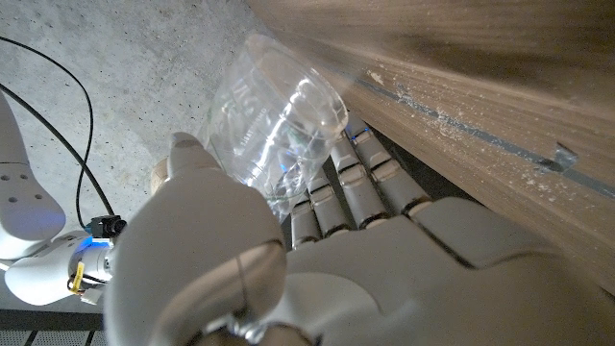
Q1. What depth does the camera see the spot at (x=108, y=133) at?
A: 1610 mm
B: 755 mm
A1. B: 755 mm

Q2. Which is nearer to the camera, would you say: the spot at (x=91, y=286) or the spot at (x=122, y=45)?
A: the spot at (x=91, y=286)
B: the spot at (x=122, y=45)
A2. A: the spot at (x=91, y=286)

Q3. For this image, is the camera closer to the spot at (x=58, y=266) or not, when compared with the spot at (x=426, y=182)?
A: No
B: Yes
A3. B: Yes

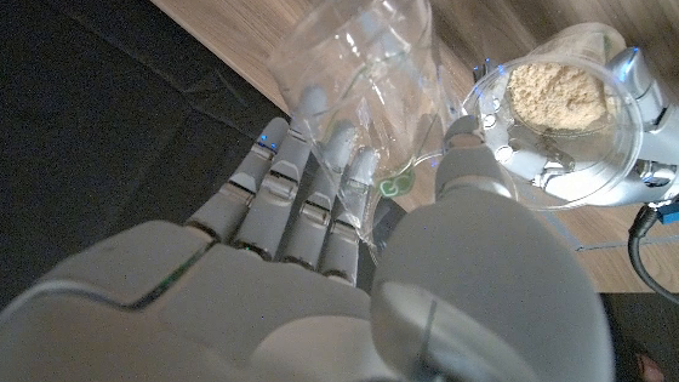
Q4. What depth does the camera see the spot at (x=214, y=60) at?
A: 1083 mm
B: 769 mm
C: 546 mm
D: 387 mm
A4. C: 546 mm

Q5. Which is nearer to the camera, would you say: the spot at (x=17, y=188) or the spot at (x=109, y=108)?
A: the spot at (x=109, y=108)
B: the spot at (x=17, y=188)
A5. B: the spot at (x=17, y=188)

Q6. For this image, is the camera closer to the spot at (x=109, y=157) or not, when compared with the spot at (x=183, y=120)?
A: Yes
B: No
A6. A: Yes

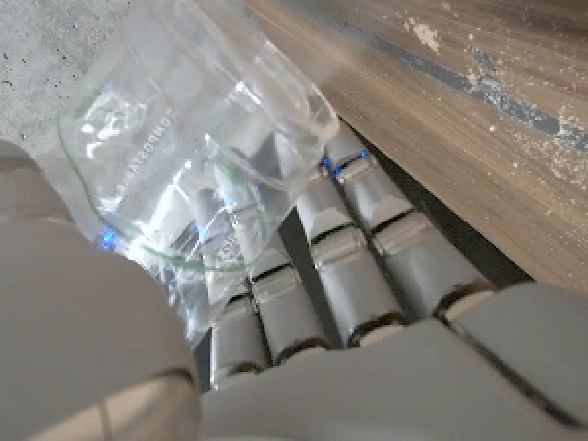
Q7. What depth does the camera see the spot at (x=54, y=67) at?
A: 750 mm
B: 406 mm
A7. A: 750 mm

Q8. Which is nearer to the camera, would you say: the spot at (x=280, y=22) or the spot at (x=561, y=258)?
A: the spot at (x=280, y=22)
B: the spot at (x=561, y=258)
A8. B: the spot at (x=561, y=258)

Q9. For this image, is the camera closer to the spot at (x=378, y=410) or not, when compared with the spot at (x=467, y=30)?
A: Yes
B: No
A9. A: Yes

